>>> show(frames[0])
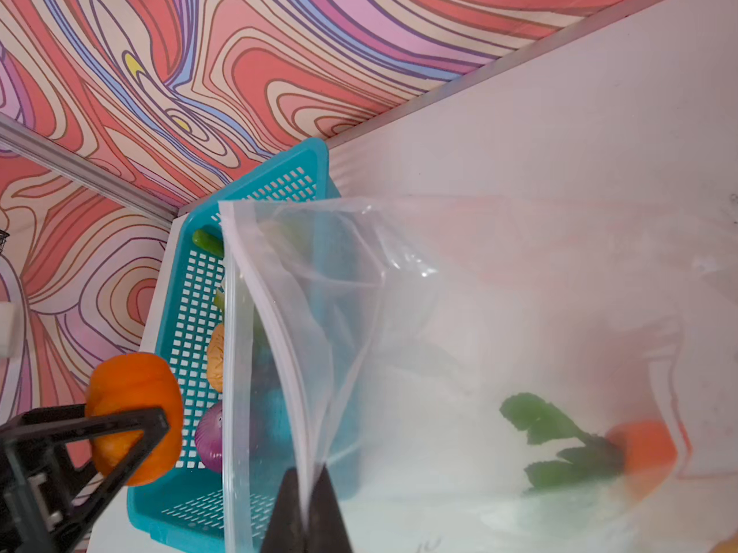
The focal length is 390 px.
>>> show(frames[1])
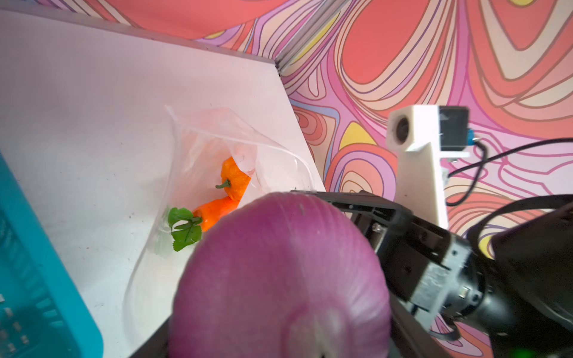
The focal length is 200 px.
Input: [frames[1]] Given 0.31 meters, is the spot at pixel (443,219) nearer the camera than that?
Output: yes
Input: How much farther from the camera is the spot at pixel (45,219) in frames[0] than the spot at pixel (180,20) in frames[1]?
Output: 0.194 meters
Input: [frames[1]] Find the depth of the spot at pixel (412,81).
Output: ~0.486 meters
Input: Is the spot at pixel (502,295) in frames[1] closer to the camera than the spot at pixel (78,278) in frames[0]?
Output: yes
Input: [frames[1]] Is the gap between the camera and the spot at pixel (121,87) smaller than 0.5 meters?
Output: yes
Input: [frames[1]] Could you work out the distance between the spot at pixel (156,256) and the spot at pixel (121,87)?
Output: ~0.268 meters
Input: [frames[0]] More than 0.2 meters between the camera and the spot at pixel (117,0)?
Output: yes
